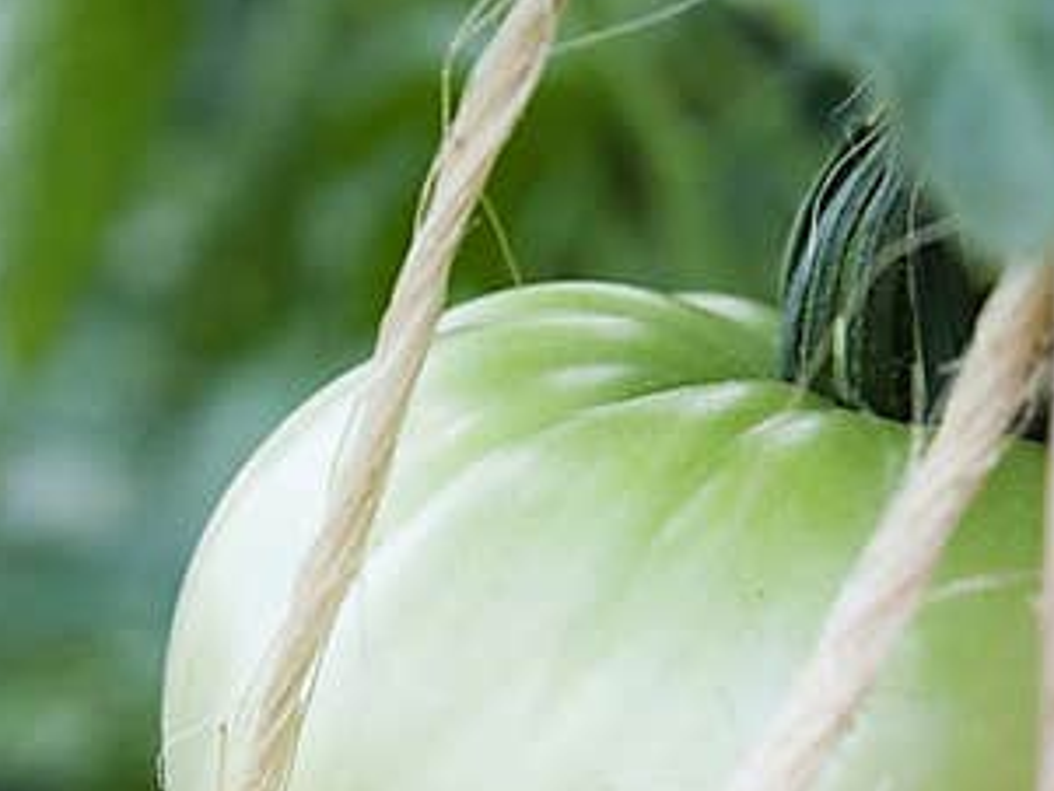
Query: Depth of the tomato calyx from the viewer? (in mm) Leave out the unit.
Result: 310
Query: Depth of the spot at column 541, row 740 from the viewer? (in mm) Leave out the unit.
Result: 287
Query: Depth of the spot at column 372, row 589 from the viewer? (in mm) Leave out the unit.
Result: 296
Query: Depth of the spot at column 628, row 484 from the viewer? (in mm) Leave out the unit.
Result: 292
